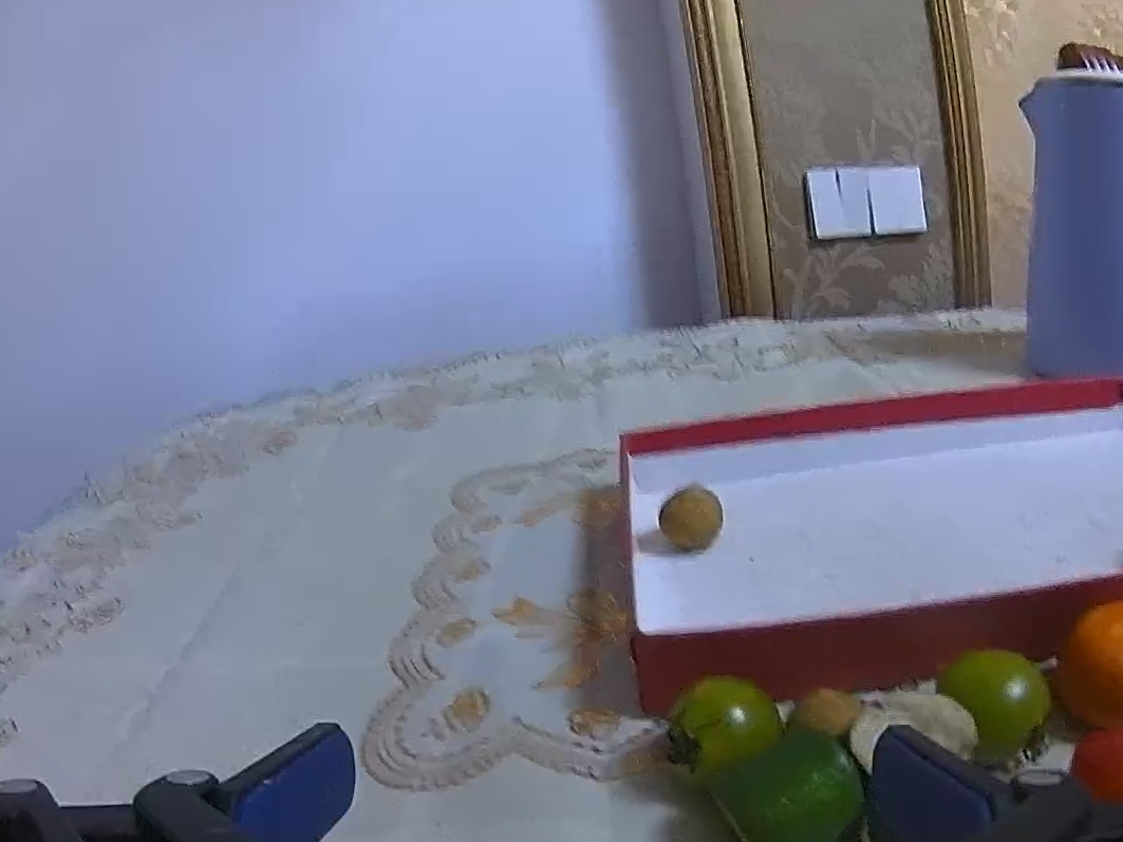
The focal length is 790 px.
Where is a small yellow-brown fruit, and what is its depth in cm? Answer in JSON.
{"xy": [689, 518], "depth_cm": 33.4}
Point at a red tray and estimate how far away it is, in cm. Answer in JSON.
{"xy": [972, 623], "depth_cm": 23.3}
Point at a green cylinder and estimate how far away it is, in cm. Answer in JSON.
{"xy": [790, 802], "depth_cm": 17.6}
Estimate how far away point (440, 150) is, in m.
0.90
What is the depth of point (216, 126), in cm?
82.2
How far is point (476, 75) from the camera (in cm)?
86.6
